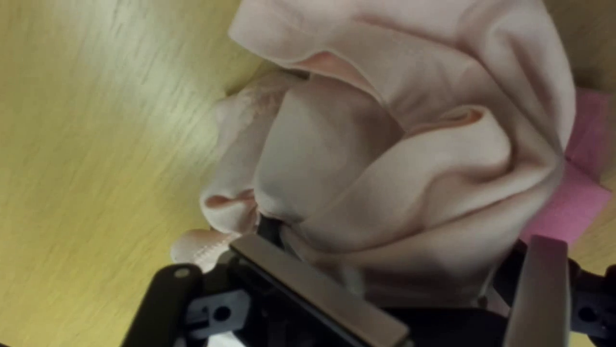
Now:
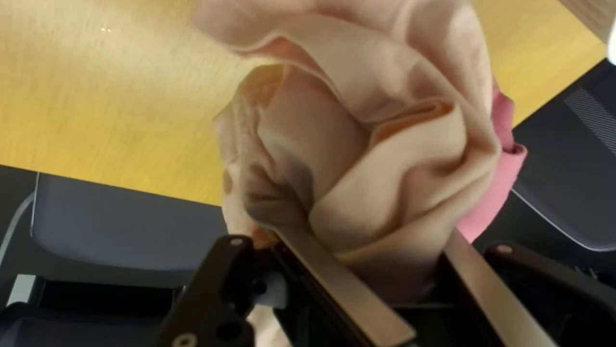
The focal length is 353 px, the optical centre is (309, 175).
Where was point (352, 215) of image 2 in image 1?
moved
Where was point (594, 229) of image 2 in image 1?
out of view
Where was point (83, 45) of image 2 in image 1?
[119, 280]
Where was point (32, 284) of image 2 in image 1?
out of view
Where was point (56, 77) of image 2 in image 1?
[84, 298]
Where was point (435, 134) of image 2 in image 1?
moved
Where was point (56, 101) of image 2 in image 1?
[79, 314]
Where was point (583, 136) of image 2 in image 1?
out of view
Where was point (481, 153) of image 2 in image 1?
moved
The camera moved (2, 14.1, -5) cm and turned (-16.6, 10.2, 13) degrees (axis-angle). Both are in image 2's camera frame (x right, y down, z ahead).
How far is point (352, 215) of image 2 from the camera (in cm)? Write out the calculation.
In image 1: it moved, so can't triangulate
Depth ~ 11.5 cm
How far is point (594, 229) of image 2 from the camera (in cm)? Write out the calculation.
In image 1: out of view, so can't triangulate
Depth ~ 56.9 cm
